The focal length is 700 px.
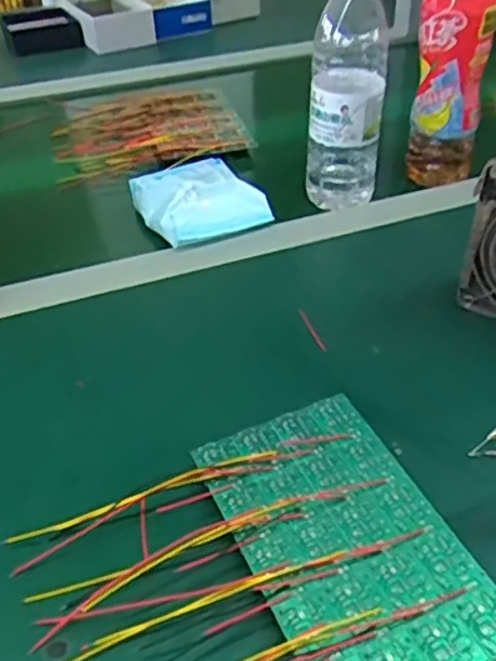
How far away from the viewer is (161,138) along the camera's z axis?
2.409ft

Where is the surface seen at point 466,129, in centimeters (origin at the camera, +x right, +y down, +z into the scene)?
(20.2, -18.6, 63.9)

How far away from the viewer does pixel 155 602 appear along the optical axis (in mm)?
348

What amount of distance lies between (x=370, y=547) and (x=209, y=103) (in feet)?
1.963

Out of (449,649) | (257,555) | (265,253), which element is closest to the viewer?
(449,649)

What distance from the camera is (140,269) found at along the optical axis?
1.897ft

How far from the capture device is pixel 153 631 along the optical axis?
339 millimetres

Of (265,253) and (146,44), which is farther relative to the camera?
(146,44)

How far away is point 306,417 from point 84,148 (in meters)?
0.475

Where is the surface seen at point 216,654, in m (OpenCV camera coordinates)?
(-0.014, 0.149, 0.328)

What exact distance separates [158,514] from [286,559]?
0.078 meters

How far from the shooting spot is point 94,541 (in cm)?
38.0

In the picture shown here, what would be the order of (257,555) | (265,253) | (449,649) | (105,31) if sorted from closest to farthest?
1. (449,649)
2. (257,555)
3. (265,253)
4. (105,31)

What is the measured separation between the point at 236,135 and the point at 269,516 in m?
0.488

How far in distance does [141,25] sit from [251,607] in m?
0.903

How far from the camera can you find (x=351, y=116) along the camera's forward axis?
588 mm

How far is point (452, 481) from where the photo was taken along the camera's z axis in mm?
399

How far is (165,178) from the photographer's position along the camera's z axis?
2.029ft

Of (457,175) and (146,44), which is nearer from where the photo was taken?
(457,175)

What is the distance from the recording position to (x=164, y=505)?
390 mm

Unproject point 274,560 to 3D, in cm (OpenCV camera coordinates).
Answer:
(1.3, 11.5, 35.5)

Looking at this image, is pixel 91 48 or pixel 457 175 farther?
pixel 91 48

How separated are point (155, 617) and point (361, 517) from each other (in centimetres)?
11.6
